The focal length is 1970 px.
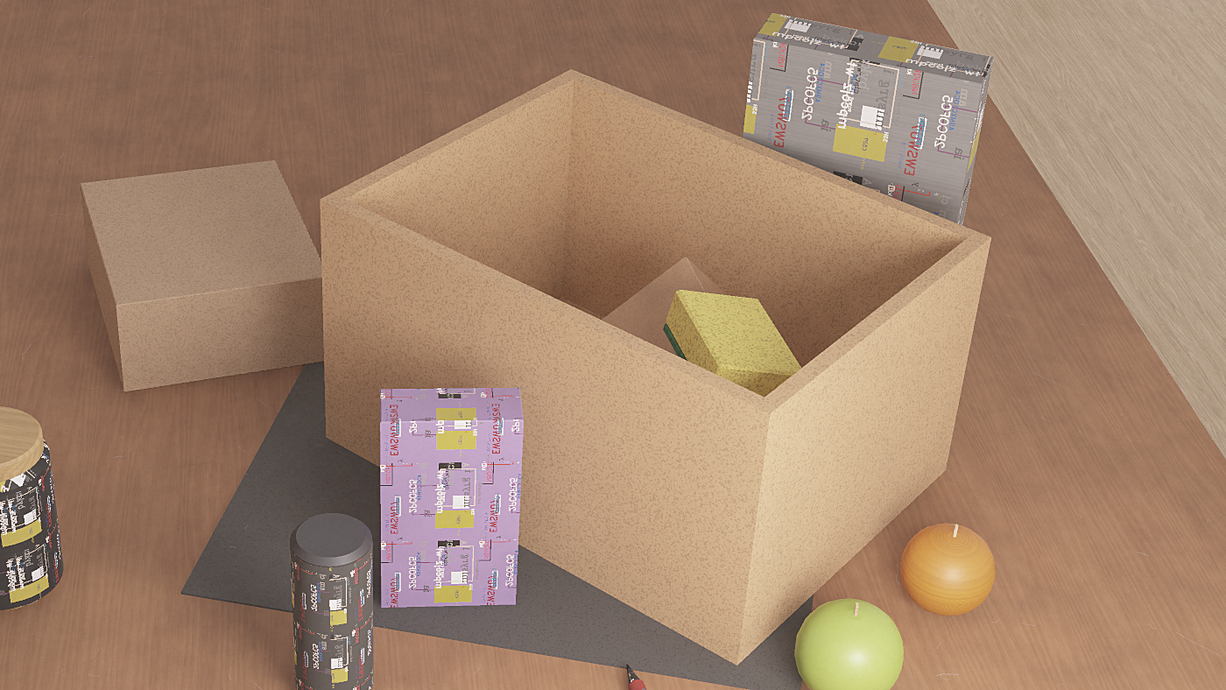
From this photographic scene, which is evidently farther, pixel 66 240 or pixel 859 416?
pixel 66 240

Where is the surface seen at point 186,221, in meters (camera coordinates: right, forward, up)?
(-0.363, 1.676, 0.105)

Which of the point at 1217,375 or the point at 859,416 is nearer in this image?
the point at 859,416

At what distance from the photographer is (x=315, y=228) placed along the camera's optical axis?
1848 mm

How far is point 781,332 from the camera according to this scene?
1.62 m

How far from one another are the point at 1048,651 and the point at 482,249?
56.0 centimetres

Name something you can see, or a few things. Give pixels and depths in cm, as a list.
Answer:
- sponge (729,340): 139.3 cm

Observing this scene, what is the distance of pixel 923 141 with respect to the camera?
5.049 ft

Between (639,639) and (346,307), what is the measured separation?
0.34 meters

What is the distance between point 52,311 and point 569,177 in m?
0.46

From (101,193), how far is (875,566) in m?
0.74

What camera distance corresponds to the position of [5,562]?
136.3cm

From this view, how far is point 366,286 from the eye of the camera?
1466 millimetres

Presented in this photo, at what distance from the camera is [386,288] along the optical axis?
4.765 ft

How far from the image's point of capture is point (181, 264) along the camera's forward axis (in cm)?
162.0

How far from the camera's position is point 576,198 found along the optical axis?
1.70 m

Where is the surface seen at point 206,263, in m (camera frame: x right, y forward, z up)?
(-0.335, 1.625, 0.068)

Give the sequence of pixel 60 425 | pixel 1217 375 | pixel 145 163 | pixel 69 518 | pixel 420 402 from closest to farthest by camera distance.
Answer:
pixel 420 402
pixel 69 518
pixel 60 425
pixel 145 163
pixel 1217 375
